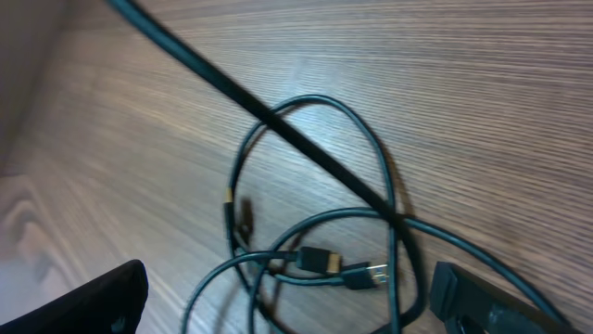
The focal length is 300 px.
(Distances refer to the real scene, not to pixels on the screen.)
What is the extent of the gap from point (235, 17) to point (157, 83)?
0.129 m

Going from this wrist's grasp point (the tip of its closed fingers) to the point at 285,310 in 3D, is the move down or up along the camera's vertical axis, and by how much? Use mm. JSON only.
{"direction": "down", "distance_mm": 67}

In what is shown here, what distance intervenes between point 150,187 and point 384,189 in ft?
0.820

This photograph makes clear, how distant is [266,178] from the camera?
0.804 ft

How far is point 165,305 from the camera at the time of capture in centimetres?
27.5

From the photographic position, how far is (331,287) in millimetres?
198

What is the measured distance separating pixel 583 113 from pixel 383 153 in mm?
100

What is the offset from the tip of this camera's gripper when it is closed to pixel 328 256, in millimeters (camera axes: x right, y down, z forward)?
(23, 23, 99)

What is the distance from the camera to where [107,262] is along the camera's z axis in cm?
33.9

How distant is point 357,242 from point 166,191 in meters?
0.208

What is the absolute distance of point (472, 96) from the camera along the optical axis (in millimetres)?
178

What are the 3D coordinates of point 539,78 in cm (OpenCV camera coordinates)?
(13.4, -4.8, 16.2)

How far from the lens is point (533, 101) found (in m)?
0.161

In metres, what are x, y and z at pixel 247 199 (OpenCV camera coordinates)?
(-0.038, 0.028, 0.250)

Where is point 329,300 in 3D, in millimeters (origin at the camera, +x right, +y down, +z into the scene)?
(24, 88, 197)

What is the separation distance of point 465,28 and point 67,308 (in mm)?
232

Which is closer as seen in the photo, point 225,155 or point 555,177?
point 555,177

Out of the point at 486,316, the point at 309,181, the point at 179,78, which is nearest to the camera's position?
the point at 486,316

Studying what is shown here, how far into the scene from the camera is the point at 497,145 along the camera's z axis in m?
0.166

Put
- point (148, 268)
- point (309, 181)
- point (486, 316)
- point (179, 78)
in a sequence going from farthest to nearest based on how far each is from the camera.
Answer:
point (179, 78), point (148, 268), point (309, 181), point (486, 316)

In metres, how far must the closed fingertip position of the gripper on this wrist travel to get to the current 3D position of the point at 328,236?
0.115

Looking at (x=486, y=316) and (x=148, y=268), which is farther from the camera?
(x=148, y=268)

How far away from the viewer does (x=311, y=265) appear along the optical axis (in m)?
0.192

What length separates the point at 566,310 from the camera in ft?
0.454

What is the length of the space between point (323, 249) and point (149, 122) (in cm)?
26.3

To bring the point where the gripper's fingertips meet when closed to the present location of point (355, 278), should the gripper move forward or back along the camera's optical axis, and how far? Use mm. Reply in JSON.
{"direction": "forward", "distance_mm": 87}
